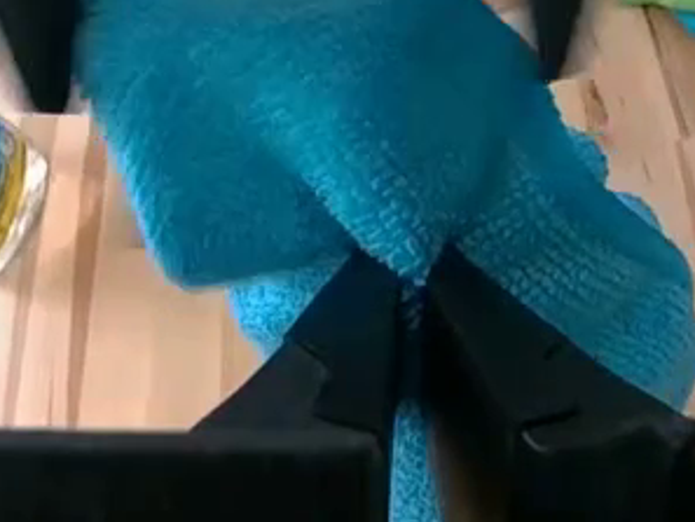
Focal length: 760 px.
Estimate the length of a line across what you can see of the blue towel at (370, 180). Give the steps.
Actual size ≈ 6.3 cm
Endpoints: (246, 331), (501, 22)
Apparent size = √((501 - 246)² + (331 - 22)²) = 401 px
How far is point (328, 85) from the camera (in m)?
0.10
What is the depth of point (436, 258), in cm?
9.7
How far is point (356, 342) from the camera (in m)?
0.07
